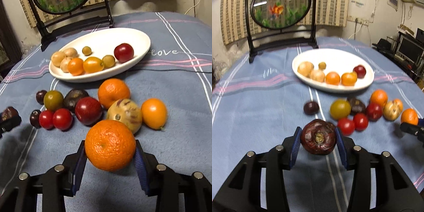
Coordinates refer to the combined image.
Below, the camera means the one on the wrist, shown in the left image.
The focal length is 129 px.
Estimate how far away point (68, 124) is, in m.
0.182
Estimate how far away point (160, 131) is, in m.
0.154
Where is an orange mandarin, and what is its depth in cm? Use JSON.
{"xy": [110, 145], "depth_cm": 9.6}
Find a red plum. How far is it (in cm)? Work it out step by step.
Pixel: (89, 110)
Endpoints: (77, 118), (100, 103)
Size in the image = √((100 - 77)² + (118 - 103)²) = 27 px
Physical size ≈ 3.7 cm
Depth = focal length · physical size / size in the image = 129 · 3.7 / 27 = 17.7 cm
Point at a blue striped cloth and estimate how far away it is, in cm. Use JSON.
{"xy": [206, 121], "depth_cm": 14.5}
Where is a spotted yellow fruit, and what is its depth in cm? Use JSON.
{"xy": [125, 114], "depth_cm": 14.3}
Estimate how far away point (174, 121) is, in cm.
15.8
